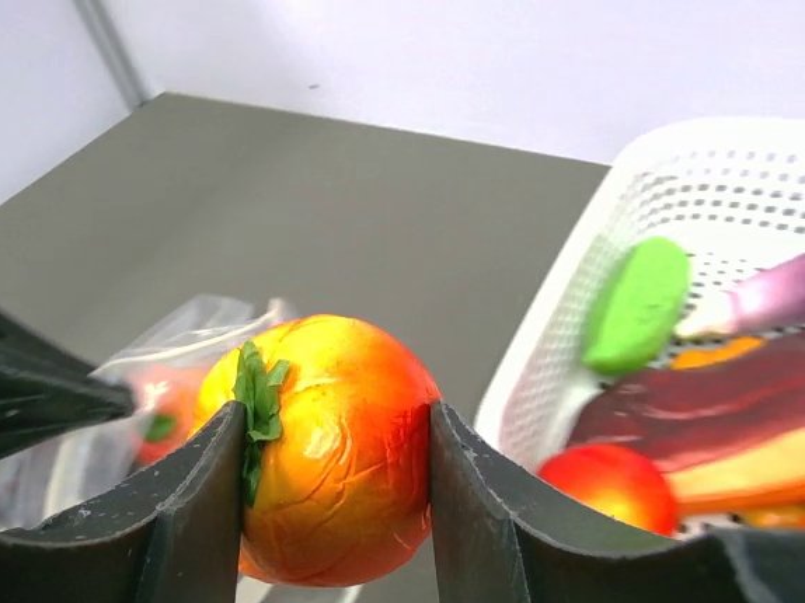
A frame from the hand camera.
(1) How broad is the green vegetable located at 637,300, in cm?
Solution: 4.8 centimeters.
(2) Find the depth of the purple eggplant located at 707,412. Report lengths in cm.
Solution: 27.1 centimeters.
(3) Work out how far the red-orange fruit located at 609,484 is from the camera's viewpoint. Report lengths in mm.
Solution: 231 millimeters.
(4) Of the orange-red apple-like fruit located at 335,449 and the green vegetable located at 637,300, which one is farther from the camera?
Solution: The green vegetable.
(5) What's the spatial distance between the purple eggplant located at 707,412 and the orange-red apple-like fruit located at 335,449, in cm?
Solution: 23.3 centimeters.
